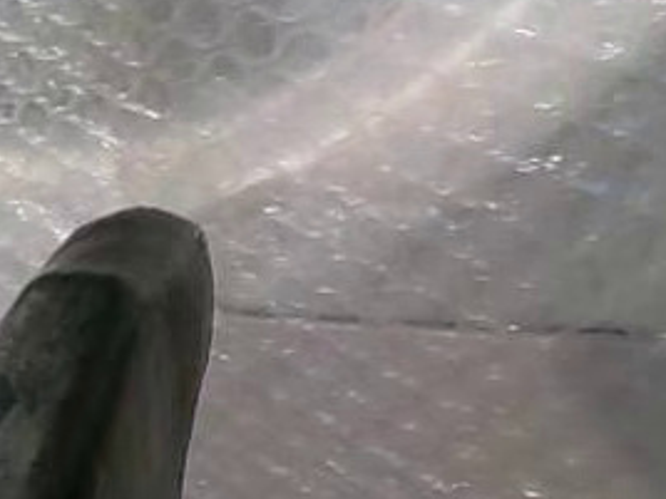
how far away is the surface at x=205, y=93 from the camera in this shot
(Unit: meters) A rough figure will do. Depth: 0.16 meters.
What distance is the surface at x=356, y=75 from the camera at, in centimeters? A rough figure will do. Approximately 14 centimeters.
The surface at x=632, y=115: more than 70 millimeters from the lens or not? Yes.
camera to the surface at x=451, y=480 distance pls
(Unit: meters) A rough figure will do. 0.16 meters or so.
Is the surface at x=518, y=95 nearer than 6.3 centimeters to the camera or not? No.
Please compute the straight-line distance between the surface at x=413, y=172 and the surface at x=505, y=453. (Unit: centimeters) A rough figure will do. approx 4 centimeters
